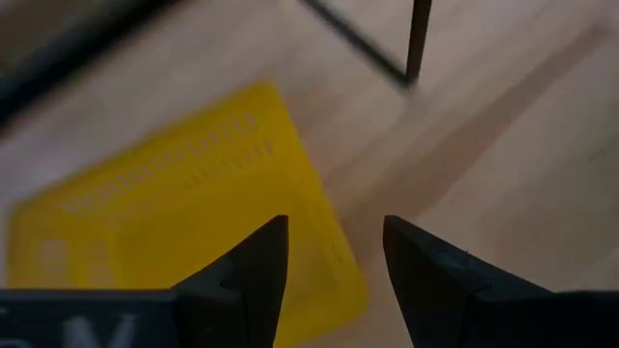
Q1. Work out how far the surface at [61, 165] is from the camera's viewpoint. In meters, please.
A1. 0.234 meters.

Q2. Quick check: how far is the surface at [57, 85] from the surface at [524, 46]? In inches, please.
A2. 14.1 inches.

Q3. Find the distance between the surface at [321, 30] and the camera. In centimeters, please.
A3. 23.0 centimeters.

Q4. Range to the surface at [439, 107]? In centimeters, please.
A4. 19.2 centimeters.

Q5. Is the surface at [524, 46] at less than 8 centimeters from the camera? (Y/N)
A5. N.

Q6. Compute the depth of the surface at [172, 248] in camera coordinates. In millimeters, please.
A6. 196 millimeters.

